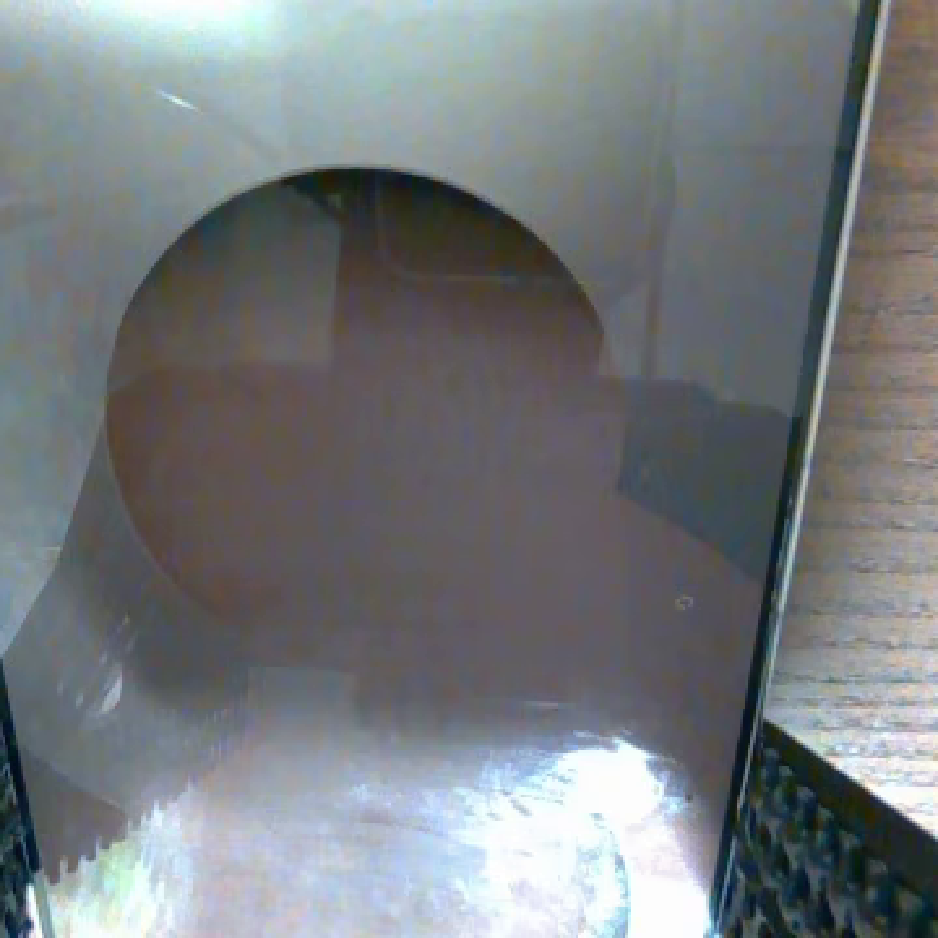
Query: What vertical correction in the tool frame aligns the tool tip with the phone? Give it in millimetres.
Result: Target offset 57 mm up.
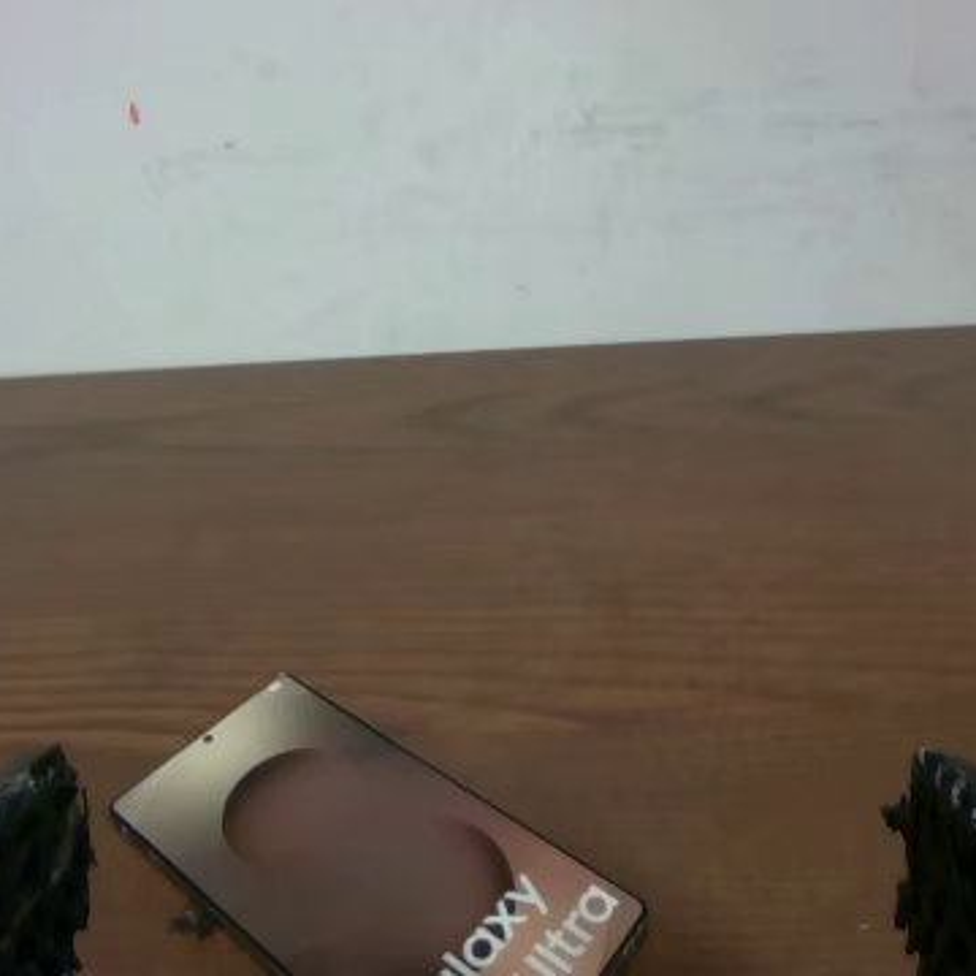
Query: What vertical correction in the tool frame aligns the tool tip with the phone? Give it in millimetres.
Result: Target offset 150 mm down.
